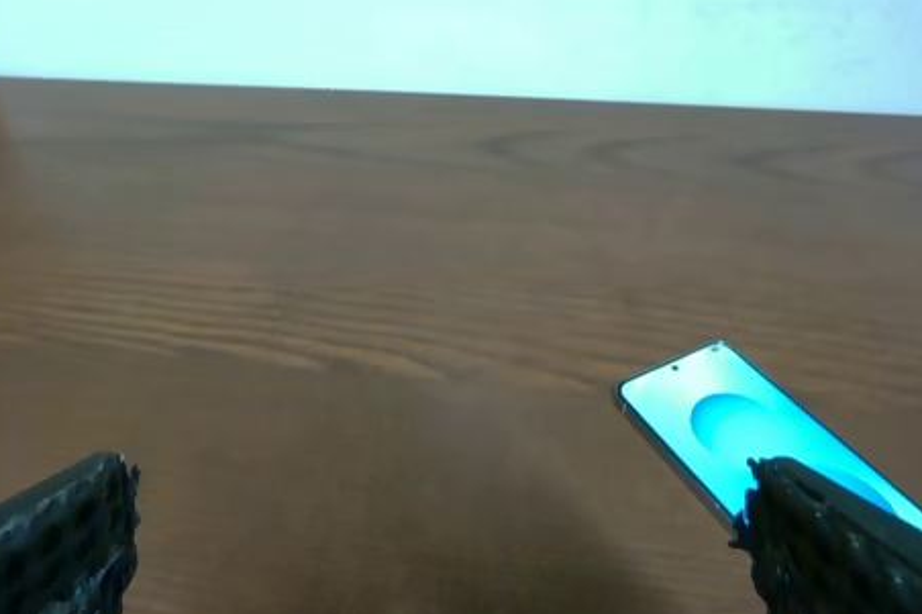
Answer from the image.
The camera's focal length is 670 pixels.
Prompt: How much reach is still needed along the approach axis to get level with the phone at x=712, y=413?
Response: 16.5 cm

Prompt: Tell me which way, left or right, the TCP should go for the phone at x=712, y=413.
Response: right

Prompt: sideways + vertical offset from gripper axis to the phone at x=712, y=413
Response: right by 12.3 cm, down by 11.9 cm

